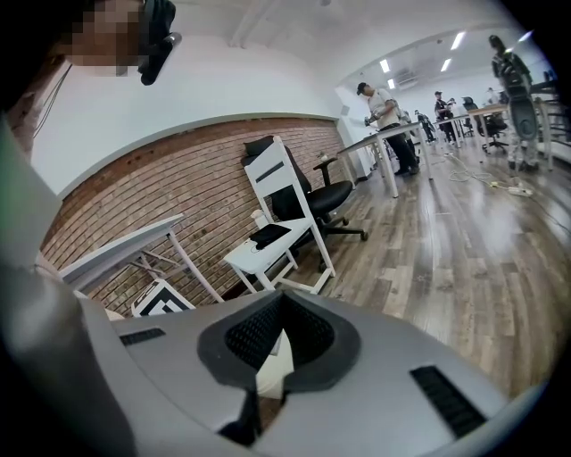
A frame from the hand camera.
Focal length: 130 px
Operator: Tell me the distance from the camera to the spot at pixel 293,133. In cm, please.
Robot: 153.9 cm
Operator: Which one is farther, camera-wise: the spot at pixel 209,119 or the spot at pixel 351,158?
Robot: the spot at pixel 351,158
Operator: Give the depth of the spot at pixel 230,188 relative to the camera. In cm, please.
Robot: 106.3 cm
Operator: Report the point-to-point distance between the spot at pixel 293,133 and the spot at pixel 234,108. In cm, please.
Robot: 83.9 cm
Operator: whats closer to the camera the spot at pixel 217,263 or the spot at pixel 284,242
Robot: the spot at pixel 284,242
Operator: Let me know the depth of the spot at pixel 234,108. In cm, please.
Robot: 93.6 cm
